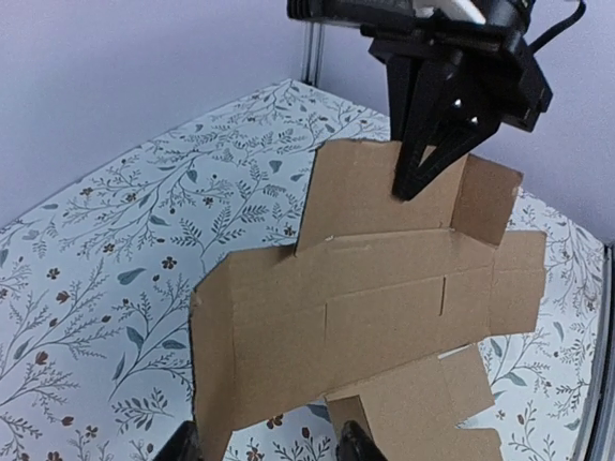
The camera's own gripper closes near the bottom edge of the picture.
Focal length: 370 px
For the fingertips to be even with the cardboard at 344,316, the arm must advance 0.112 m.
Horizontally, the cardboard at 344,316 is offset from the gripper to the right.
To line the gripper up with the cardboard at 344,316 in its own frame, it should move 0.043 m right and 0.036 m down.
